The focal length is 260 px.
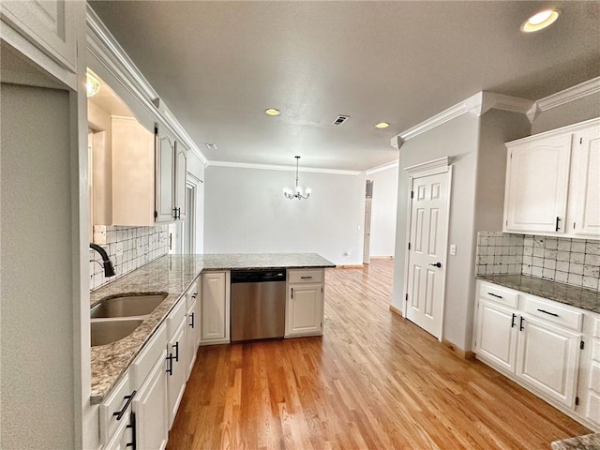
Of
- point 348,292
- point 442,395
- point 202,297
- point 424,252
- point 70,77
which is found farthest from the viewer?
point 348,292

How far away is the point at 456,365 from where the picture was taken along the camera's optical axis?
8.69 feet

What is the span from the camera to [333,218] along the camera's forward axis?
709 centimetres

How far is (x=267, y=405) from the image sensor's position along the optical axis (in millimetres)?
2033

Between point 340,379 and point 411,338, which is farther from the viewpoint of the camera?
point 411,338

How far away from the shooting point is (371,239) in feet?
30.7

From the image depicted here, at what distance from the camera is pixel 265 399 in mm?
2094

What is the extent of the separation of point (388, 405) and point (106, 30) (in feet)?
10.9

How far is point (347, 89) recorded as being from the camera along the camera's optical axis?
2438mm

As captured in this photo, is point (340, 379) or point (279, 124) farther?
point (279, 124)

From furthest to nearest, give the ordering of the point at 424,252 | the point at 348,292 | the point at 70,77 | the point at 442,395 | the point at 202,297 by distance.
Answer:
1. the point at 348,292
2. the point at 424,252
3. the point at 202,297
4. the point at 442,395
5. the point at 70,77

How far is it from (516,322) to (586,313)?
20.7 inches

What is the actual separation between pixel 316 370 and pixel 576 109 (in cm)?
347

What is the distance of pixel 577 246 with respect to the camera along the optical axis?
7.91ft

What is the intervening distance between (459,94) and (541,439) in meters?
2.83

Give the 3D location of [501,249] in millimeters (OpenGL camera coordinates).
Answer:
(2179, -269, -2811)

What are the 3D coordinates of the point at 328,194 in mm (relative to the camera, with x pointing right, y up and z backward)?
(774, 825, -7023)

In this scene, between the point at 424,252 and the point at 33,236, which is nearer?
the point at 33,236

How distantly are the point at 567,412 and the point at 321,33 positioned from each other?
3.31 m

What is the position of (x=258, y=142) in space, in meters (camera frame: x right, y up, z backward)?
(-0.70, 1.39, -4.34)

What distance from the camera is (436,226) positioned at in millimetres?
3211

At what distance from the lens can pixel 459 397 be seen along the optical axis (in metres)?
2.17

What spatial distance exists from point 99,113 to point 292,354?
2.73 m
